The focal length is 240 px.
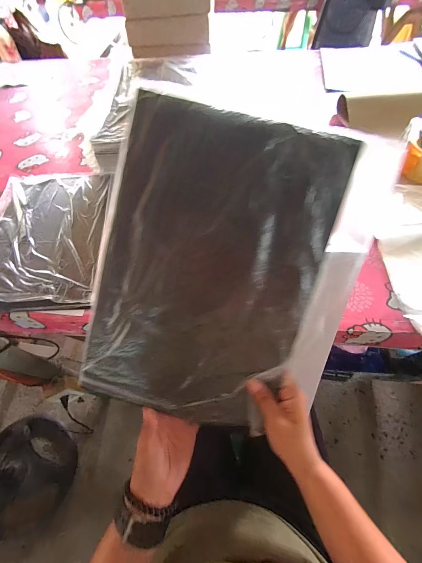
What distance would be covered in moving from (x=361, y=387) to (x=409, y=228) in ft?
2.963

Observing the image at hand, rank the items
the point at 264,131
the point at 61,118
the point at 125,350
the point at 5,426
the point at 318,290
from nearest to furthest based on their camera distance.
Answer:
the point at 264,131 → the point at 318,290 → the point at 125,350 → the point at 61,118 → the point at 5,426

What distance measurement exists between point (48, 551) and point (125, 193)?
138.4 centimetres

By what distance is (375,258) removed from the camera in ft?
1.590

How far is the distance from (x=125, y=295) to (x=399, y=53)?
1538 millimetres

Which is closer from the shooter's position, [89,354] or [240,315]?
[240,315]

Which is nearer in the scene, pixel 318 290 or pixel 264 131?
pixel 264 131

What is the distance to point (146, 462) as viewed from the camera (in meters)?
0.278

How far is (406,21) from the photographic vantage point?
5.158ft

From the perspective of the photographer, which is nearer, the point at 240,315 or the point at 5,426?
the point at 240,315

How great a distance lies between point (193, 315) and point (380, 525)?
1.358 meters

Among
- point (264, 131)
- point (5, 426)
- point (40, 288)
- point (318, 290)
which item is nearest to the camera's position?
point (264, 131)

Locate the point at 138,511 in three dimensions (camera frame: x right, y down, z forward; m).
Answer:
(-0.080, 0.252, 0.266)

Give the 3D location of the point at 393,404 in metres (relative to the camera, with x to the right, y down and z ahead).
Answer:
(0.806, 0.542, 1.105)

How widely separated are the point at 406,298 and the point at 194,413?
403 millimetres

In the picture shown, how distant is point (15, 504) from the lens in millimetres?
959

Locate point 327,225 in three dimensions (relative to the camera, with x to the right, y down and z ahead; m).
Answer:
(0.127, -0.062, 0.271)

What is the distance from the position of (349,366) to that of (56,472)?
4.188 feet

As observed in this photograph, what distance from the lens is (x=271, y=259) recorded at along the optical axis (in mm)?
280

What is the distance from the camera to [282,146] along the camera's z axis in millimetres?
258

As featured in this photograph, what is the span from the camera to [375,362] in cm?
92.3

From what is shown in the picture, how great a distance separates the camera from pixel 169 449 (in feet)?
0.999

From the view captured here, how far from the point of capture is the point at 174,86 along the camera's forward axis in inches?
22.86
